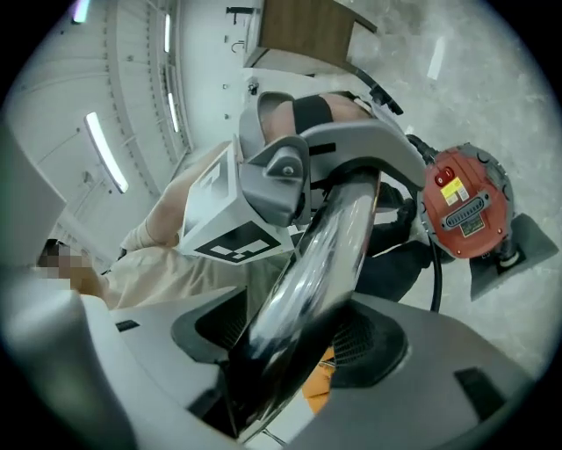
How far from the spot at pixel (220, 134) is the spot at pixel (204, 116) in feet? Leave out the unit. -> 3.0
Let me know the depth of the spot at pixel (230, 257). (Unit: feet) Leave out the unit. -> 0.4
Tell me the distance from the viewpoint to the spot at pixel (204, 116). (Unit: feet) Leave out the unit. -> 11.8
